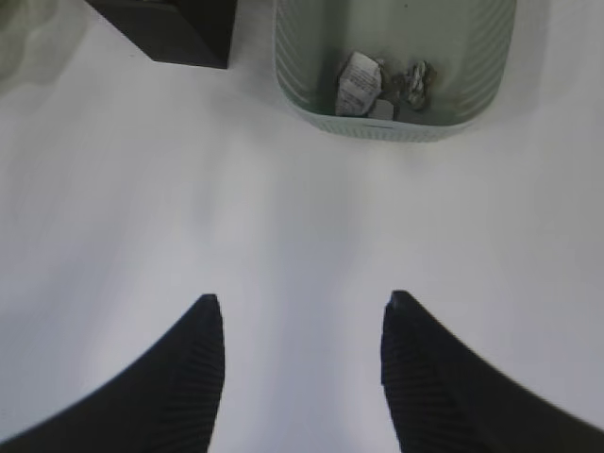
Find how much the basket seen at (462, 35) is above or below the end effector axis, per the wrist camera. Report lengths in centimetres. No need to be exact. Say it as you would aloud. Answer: up four centimetres
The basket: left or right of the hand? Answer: right
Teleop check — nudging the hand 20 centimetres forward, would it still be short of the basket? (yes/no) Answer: yes
